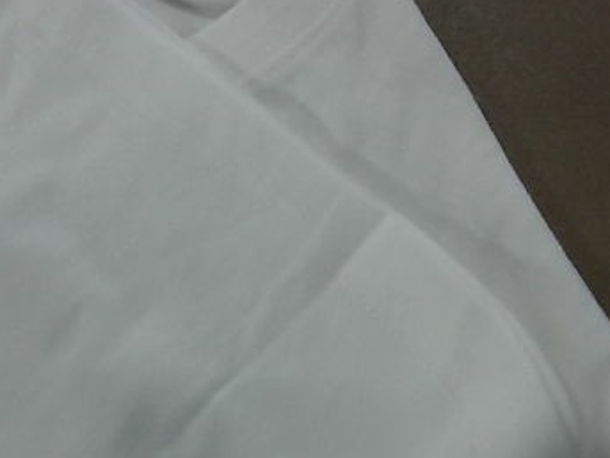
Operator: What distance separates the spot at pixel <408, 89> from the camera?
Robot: 0.208 meters
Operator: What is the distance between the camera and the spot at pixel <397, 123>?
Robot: 0.207 meters
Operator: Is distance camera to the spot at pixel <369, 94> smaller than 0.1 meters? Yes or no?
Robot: No
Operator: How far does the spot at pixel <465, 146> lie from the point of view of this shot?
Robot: 0.199 meters
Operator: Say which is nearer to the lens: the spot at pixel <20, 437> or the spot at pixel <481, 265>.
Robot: The spot at pixel <481, 265>
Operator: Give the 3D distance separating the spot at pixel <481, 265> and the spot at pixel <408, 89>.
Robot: 0.050 meters
